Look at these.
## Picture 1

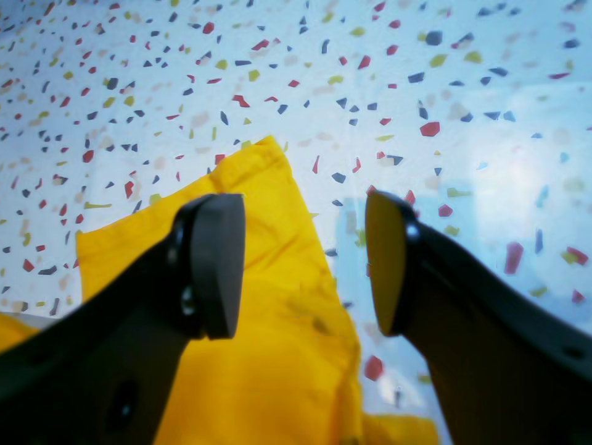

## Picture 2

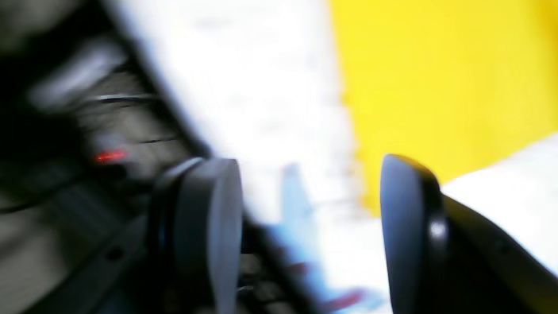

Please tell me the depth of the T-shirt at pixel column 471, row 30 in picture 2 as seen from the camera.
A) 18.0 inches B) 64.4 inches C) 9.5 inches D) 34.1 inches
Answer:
C
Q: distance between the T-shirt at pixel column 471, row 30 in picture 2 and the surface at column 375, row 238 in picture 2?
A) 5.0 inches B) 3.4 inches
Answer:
A
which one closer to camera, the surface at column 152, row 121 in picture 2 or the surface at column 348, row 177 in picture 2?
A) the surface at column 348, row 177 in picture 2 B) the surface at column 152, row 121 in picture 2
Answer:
B
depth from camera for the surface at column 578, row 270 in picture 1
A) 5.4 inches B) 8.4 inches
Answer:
B
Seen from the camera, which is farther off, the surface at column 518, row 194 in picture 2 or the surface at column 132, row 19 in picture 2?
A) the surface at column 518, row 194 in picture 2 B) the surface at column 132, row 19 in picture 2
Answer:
A
